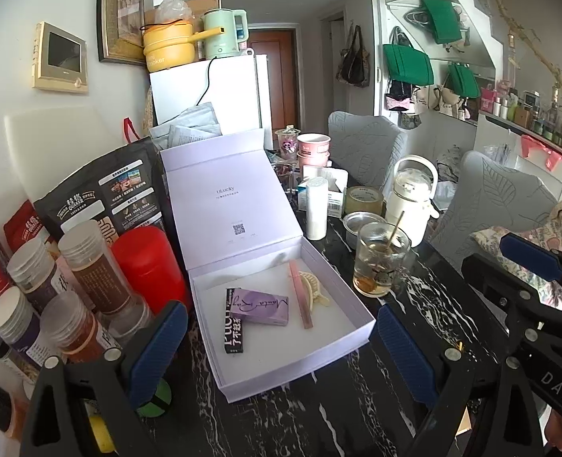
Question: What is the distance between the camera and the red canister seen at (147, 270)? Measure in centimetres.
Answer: 29.8 cm from the camera.

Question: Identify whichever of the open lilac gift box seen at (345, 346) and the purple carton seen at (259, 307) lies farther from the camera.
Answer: The purple carton, it's more distant.

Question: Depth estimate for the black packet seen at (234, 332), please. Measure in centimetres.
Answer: 33.4 cm or so.

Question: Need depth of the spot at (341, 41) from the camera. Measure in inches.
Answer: About 84.1 in from the camera.

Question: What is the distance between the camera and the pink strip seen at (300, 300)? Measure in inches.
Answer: Around 14.9 in.

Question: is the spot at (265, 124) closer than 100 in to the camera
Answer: yes

